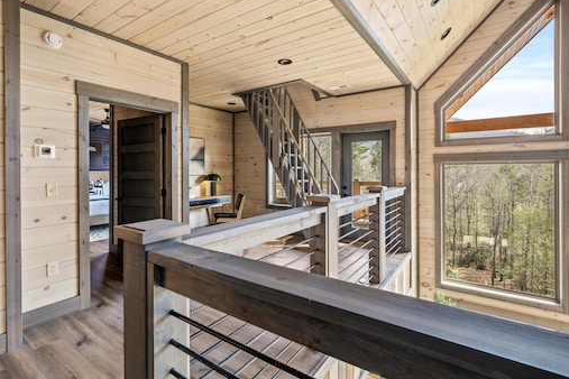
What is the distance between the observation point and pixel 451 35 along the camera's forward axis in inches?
151

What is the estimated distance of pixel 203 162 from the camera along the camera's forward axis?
5.87m

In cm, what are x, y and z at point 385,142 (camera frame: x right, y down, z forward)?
(151, -71, 474)

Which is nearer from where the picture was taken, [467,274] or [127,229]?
[127,229]

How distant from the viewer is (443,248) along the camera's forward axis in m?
4.58

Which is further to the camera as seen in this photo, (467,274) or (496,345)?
(467,274)

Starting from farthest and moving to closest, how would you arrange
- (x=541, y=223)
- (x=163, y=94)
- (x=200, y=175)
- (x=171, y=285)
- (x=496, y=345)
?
(x=200, y=175)
(x=541, y=223)
(x=163, y=94)
(x=171, y=285)
(x=496, y=345)

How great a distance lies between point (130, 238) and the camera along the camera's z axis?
103 cm

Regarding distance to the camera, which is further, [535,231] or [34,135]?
[535,231]

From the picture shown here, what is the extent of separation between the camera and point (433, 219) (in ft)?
15.0

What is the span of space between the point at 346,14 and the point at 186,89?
79.1 inches

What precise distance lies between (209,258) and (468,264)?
15.0ft

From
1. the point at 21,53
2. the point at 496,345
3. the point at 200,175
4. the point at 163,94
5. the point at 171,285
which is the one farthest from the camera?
the point at 200,175

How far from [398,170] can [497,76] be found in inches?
68.9

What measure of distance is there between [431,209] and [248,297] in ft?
14.4

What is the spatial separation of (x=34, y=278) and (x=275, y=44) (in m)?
2.87

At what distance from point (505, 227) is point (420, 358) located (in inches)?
178

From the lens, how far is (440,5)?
9.99 ft

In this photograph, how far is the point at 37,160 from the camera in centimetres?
234

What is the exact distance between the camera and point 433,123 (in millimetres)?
4493

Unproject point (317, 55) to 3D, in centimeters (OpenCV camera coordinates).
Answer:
(34, -144, 328)

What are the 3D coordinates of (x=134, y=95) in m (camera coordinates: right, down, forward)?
(-1.49, -0.93, 2.97)

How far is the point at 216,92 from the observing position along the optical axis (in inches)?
191
